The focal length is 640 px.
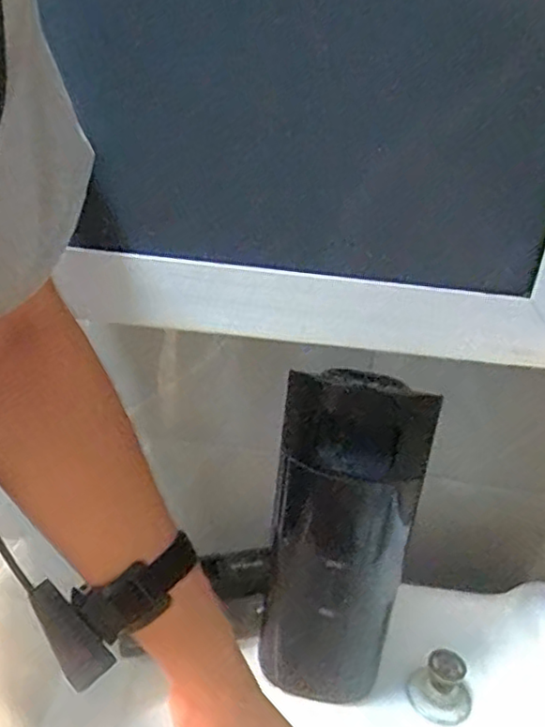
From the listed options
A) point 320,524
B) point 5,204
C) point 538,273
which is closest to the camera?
point 5,204

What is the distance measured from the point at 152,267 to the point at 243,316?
7.0 centimetres

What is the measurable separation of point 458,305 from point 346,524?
0.194 metres

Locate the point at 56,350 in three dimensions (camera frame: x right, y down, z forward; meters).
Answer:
(-0.130, -0.008, 0.385)

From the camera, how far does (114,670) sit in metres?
0.585

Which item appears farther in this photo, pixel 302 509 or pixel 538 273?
pixel 302 509

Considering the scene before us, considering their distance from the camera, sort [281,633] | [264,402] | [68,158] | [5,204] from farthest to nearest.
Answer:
[264,402], [281,633], [68,158], [5,204]

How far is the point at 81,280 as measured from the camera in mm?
470

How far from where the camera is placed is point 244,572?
24.41 inches

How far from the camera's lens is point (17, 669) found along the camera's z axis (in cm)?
97.7

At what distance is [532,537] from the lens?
68.6 cm

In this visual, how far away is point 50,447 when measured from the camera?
0.385 m

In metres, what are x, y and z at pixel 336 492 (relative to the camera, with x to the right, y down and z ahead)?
(0.050, 0.100, 0.497)

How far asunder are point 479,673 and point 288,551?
24.7cm

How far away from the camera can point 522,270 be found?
1.389 ft

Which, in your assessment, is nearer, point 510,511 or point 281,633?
point 281,633

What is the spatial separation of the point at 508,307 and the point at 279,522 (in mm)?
252

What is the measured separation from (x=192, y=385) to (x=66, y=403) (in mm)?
346

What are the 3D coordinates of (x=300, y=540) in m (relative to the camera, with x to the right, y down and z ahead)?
(0.023, 0.147, 0.529)

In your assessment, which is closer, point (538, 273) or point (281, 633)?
point (538, 273)

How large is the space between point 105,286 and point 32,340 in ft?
0.335

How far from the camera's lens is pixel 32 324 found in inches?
14.90

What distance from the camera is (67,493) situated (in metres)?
0.392
